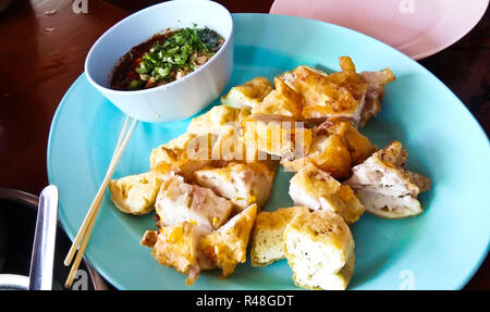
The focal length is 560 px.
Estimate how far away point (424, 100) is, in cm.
31.6
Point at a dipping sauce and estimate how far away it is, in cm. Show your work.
Position in the image: (164, 59)
Endpoints: (110, 80), (220, 36)
Span in pixels = sqrt((220 - 110)^2 + (80 - 36)^2) = 118 px
Real span: about 7.5 cm
Distance from the camera = focal length * real span / span in pixels = 560 * 7.5 / 118 = 35.6 cm
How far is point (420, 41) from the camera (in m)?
0.357
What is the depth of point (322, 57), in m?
0.358
